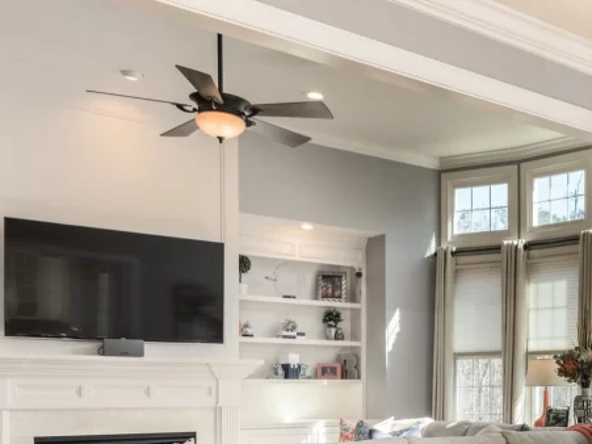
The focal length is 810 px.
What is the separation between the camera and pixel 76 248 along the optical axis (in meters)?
5.95

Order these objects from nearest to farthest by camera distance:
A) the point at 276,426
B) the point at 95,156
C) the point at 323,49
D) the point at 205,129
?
1. the point at 323,49
2. the point at 205,129
3. the point at 95,156
4. the point at 276,426

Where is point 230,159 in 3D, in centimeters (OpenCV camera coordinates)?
(-58, -55, 709)

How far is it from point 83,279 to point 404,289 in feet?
12.4

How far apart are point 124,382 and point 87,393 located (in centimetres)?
30

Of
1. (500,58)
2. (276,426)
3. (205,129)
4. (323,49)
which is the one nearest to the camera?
(323,49)

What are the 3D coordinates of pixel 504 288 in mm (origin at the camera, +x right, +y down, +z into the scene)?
(2107, 670, 8247)

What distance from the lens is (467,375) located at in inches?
336

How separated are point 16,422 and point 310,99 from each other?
3459 millimetres

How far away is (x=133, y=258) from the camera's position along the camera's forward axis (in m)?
6.27

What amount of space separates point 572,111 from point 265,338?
14.4 feet

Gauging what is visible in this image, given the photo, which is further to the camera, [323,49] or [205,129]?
[205,129]

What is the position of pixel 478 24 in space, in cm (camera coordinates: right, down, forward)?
(82, -89, 365)

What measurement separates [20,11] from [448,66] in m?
2.87

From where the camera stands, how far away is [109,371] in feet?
19.4

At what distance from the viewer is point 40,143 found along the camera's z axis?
5937mm

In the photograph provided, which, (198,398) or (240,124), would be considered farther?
(198,398)

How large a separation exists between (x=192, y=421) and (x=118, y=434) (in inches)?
25.9

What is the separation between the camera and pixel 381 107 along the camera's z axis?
7.13m

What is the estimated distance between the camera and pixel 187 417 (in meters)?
6.42

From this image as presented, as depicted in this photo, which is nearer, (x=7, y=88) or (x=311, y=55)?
(x=311, y=55)

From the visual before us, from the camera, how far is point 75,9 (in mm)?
5019

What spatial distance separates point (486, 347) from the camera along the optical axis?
332 inches
